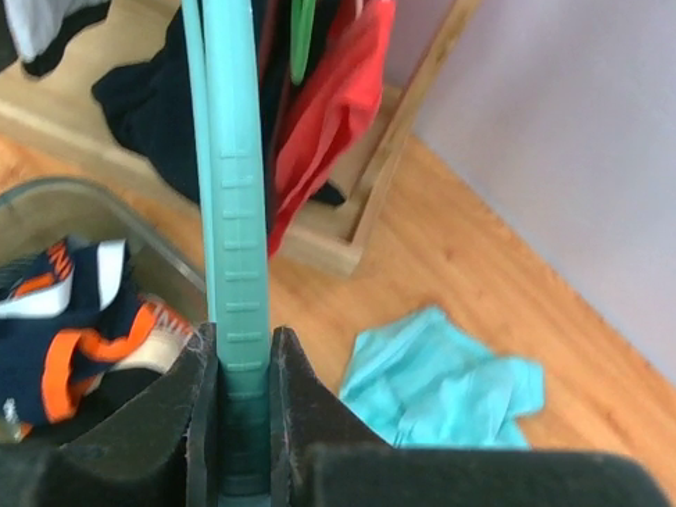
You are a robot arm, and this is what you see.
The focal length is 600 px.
Pixel (x=467, y=156) lies at roughly 73.1cm from the camera.
Relative to the camera, pixel (x=3, y=363) sits at a depth of 45.2cm.
Of pixel (x=150, y=270) and pixel (x=368, y=17), the shallower in depth is pixel (x=368, y=17).
